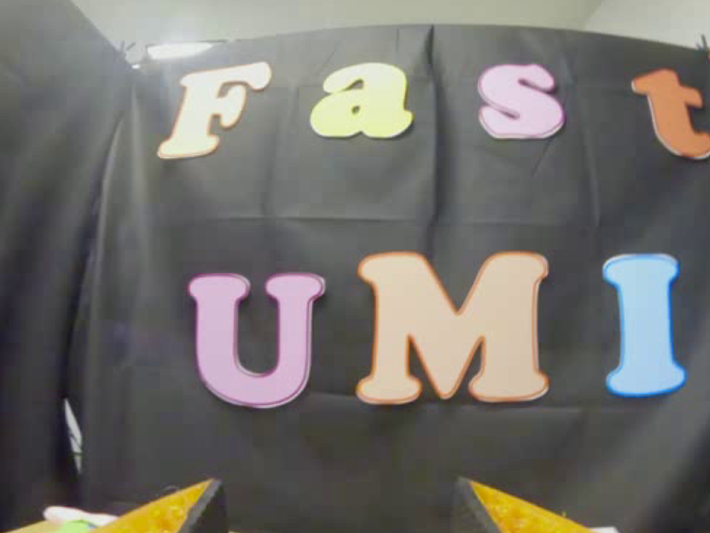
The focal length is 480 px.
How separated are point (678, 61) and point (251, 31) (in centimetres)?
158.4

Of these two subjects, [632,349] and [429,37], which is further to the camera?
[429,37]

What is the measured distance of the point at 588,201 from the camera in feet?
2.94

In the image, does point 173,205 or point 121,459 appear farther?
point 173,205

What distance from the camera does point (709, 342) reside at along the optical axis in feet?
2.42

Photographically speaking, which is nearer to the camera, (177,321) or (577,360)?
(577,360)

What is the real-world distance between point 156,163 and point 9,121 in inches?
17.17

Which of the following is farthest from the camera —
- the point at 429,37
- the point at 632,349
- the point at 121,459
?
the point at 429,37

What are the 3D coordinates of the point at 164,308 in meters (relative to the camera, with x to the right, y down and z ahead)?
(-0.438, 0.105, 1.033)

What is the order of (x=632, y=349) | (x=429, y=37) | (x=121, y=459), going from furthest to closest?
(x=429, y=37), (x=121, y=459), (x=632, y=349)

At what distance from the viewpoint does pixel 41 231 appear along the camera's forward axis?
0.92 metres

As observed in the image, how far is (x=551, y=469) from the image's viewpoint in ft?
2.54

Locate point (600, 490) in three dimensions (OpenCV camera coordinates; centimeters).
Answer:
(47.3, 47.9, 72.7)

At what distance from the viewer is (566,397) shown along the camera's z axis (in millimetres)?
802

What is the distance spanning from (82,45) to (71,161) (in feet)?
1.40

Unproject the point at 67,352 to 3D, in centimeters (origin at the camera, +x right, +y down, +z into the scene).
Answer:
(-67.6, 21.7, 95.7)

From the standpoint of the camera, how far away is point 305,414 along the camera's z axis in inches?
35.59

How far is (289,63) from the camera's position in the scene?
1.17 m

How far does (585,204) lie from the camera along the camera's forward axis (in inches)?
35.27

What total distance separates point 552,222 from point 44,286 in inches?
43.45

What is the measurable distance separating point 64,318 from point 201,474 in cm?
51.6

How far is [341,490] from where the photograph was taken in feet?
2.77

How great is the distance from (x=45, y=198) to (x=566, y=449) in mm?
1276
